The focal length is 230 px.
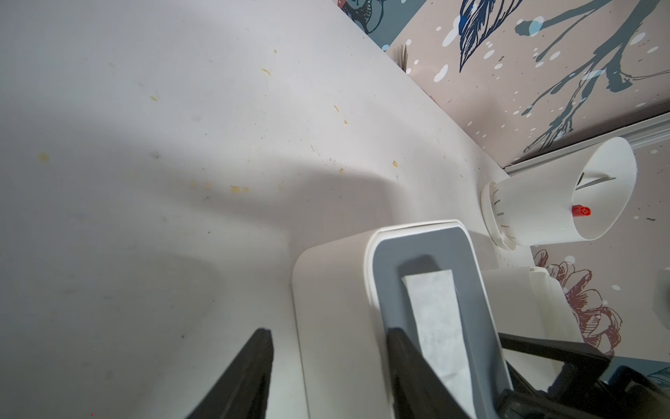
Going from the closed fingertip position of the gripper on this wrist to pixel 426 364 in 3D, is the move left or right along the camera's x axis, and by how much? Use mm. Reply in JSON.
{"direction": "right", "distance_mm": 30}

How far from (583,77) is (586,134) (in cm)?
25.2

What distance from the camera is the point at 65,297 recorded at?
0.082 meters

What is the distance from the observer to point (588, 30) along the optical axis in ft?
1.178

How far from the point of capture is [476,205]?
396 millimetres

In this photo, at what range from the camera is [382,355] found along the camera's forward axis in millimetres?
88

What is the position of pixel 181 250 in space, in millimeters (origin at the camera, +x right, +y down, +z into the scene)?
(-69, 20, 108)

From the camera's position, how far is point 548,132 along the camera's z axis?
583mm

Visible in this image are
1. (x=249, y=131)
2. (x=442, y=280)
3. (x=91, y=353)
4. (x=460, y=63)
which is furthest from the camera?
(x=460, y=63)

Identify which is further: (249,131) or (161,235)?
(249,131)

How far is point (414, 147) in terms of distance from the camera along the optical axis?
0.297m

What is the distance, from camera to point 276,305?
131mm

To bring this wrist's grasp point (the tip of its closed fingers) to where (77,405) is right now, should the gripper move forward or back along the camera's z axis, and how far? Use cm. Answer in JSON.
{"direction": "back", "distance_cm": 1.7}

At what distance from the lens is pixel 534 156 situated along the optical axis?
675mm

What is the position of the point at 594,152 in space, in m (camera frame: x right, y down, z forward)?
(0.354, -0.065, 0.315)

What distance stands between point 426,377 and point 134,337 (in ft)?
0.349

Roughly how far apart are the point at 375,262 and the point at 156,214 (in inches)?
3.90

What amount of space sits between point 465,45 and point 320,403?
0.458 m

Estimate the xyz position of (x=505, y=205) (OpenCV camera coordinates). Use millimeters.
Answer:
(280, 2, 377)

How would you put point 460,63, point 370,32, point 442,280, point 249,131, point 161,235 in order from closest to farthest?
point 161,235, point 442,280, point 249,131, point 370,32, point 460,63

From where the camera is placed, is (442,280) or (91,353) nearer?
(91,353)

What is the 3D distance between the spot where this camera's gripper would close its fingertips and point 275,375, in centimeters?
5.0

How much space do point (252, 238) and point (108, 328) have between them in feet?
0.210

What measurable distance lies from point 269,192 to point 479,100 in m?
0.494

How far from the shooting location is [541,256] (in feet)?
2.035

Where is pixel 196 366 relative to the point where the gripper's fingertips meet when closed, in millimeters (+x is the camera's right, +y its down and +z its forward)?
(-58, 15, 6)

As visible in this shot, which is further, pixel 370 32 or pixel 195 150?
pixel 370 32
